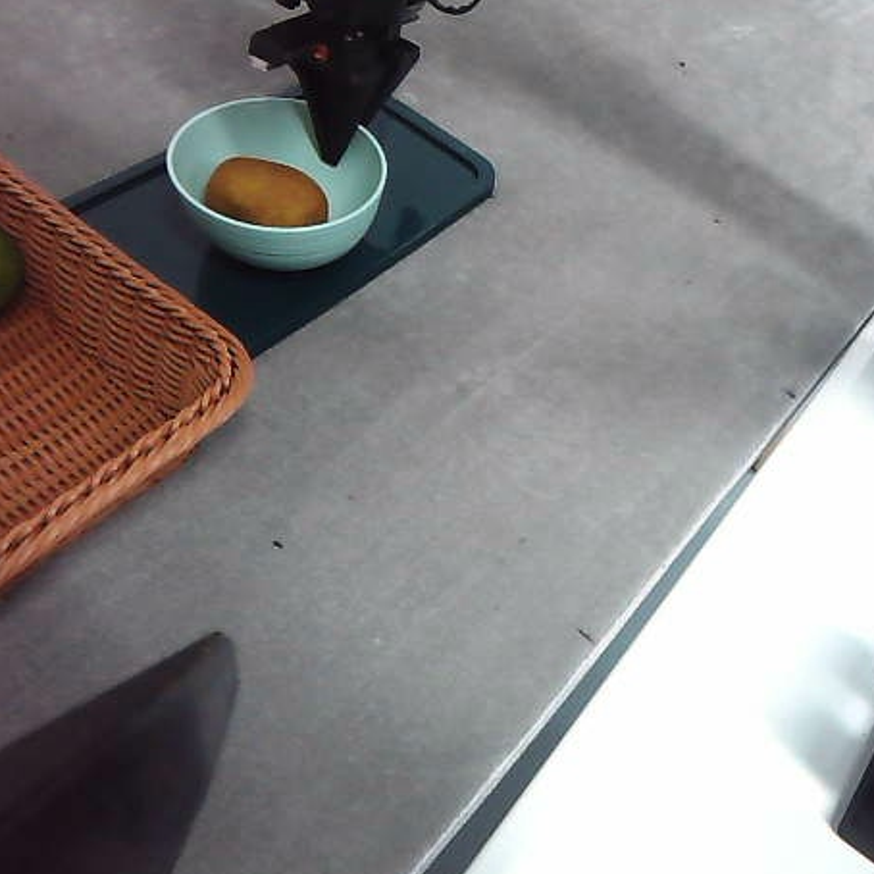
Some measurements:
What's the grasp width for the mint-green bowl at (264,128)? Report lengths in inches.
Approximately 4.7 inches.
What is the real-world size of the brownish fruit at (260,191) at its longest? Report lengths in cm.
It comes to about 6.7 centimetres.
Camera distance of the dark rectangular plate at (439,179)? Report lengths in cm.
It's roughly 60.8 centimetres from the lens.
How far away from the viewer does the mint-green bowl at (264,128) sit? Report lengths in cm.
Looks like 54.5 centimetres.
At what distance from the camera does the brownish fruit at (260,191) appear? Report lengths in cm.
I'd say 50.3 centimetres.
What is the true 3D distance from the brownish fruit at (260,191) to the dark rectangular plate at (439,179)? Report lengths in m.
The distance is about 0.142 metres.
